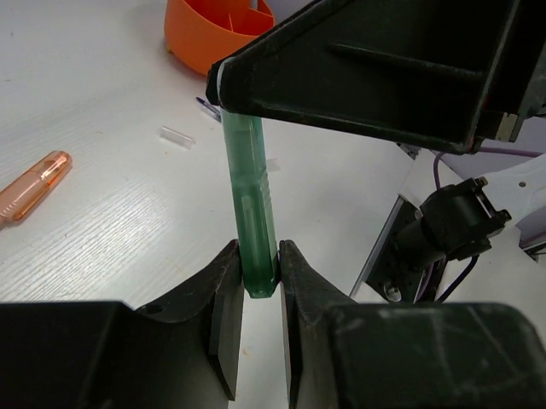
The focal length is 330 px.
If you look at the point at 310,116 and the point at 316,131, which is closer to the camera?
the point at 310,116

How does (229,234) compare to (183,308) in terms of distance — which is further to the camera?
(229,234)

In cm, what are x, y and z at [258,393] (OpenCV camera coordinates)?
(-1.6, 17.4, 31.3)

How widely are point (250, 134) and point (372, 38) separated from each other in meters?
0.046

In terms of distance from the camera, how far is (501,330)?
32 mm

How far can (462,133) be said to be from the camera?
104 mm

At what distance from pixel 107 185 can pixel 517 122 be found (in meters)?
0.352

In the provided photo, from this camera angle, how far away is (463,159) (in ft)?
2.236

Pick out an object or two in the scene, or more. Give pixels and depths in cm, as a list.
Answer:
- green marker (249, 196): 11.6 cm

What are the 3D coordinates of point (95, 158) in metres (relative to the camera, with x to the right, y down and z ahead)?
(-0.195, -0.055, 0.358)

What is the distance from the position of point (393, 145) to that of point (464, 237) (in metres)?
0.318

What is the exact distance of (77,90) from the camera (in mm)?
390

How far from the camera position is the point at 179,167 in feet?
1.317

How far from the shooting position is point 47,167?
319mm

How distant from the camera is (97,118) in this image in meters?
0.384

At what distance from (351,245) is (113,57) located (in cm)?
41.0

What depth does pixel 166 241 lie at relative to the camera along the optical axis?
348 mm

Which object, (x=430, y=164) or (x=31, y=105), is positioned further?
(x=430, y=164)
